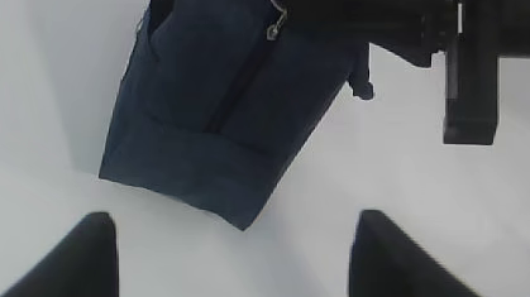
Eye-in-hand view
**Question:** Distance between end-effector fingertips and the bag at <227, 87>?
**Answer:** Around 233 millimeters to the bag at <227, 87>.

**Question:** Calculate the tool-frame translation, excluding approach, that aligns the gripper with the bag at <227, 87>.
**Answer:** Move the gripper 2 millimeters left and 51 millimeters down.

